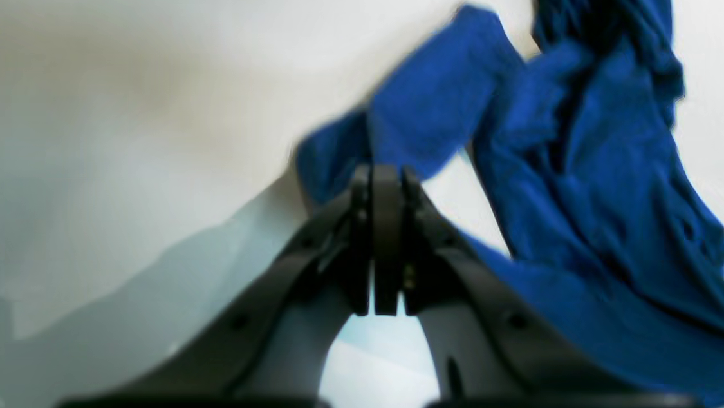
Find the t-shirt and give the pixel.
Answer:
(581, 165)

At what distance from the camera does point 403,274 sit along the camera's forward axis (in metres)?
0.099

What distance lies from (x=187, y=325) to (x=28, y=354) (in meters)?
0.062

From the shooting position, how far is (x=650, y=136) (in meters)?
0.337

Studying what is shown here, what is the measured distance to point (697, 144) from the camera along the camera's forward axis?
1.358 feet

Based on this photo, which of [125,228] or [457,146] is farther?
[457,146]

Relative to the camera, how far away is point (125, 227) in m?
0.172

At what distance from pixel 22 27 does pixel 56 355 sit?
14.5cm

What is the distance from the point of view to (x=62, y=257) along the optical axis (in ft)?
0.536

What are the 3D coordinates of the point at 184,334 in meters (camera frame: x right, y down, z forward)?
(-0.089, 0.066, 0.180)

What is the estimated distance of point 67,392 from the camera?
162 millimetres

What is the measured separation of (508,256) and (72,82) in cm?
27.9

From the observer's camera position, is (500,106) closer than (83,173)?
No

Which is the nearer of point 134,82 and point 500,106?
point 134,82

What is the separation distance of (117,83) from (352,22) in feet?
0.433

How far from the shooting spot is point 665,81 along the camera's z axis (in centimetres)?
34.0

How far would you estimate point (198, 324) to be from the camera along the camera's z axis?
0.183 m

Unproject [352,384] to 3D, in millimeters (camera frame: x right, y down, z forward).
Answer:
(-5, 109, 211)
